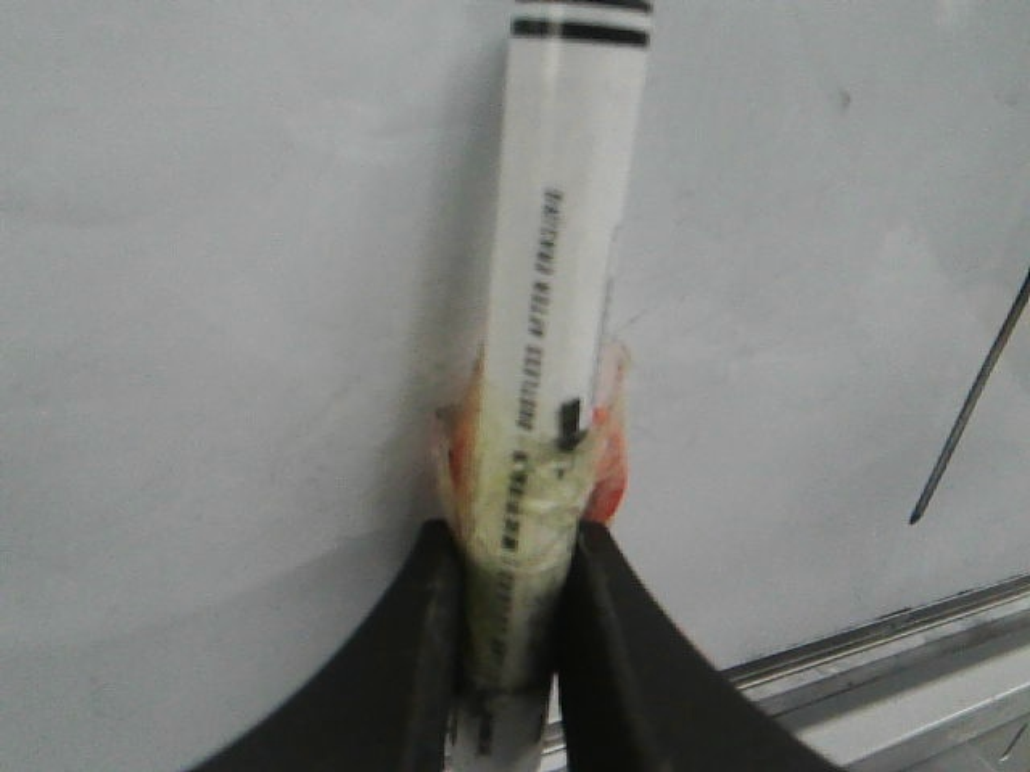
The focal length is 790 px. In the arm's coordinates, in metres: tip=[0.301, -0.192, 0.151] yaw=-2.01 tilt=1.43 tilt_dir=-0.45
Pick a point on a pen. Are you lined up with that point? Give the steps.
Pen: pixel (564, 242)
Where the gripper would land, going straight down: (513, 579)
Error right in the image ≈ -0.003 m
Error up in the image ≈ -0.003 m
Image right, in the arm's axes = (cos(yaw), sin(yaw)) = (cos(-2.01), sin(-2.01)) = (-0.425, -0.905)
Image up, in the arm's axes = (-sin(yaw), cos(yaw)) = (0.905, -0.425)
Move = error right × image right + error up × image up = -0.003 × (-0.425, -0.905) + (-0.003) × (0.905, -0.425) = (-0.001, 0.004) m
Goal = tip + move = (0.301, -0.192) + (-0.001, 0.004) = (0.300, -0.188) m
Distance to move = √((-0.001)² + 0.004²) = 0.004 m
Lined up (within 0.02 m)? 0.004 < 0.02, so yes
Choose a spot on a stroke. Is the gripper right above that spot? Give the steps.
Stroke: pixel (969, 404)
Where the gripper would land, going straight down: (513, 579)
Error right in the image ≈ 0.102 m
Error up in the image ≈ 0.065 m
Image right, in the arm's axes = (cos(yaw), sin(yaw)) = (cos(-2.01), sin(-2.01)) = (-0.425, -0.905)
Image up, in the arm's axes = (-sin(yaw), cos(yaw)) = (0.905, -0.425)
Move = error right × image right + error up × image up = 0.102 × (-0.425, -0.905) + 0.065 × (0.905, -0.425) = (0.015, -0.120) m
Goal = tip + move = (0.301, -0.192) + (0.015, -0.120) = (0.316, -0.312) m
Distance to move = √(0.015² + (-0.120)²) = 0.121 m
Lined up (within 0.02 m)? 0.121 ≥ 0.02, so no
